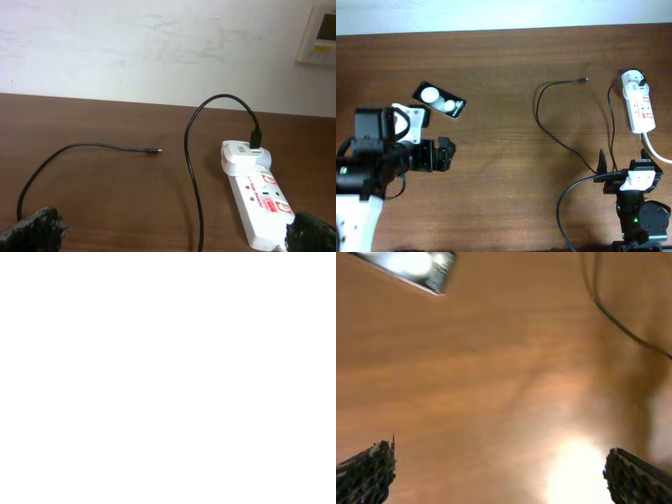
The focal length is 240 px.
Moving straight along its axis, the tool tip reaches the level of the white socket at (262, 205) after 17 centimeters.
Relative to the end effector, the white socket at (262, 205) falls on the right.
